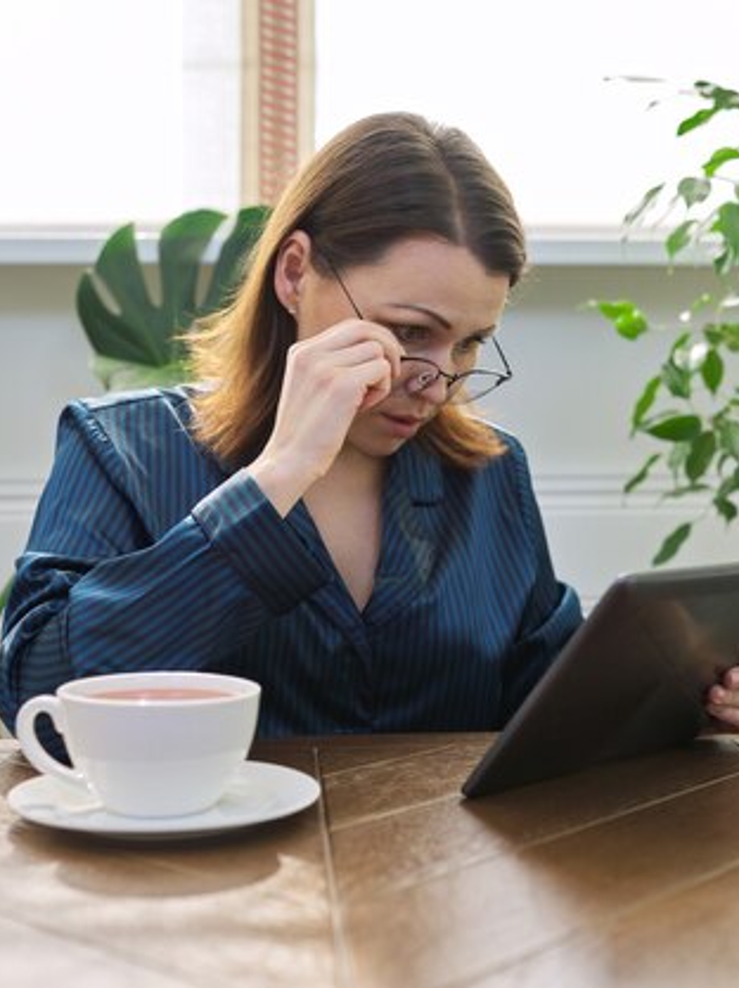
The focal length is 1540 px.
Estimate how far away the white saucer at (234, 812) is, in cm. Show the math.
Edge pixels: (14, 814), (321, 792)
True span ≈ 15.9 cm
Apparent span = √((321 - 14)² + (814 - 792)²) = 308 px
Distance = focal length · true span / apparent span = 1540 · 15.9 / 308 = 79.5 cm
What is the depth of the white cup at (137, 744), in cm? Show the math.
Edge pixels: (14, 731), (255, 731)
True span ≈ 11.8 cm
Apparent span = 255 - 14 = 241 px
Distance = focal length · true span / apparent span = 1540 · 11.8 / 241 = 75.4 cm
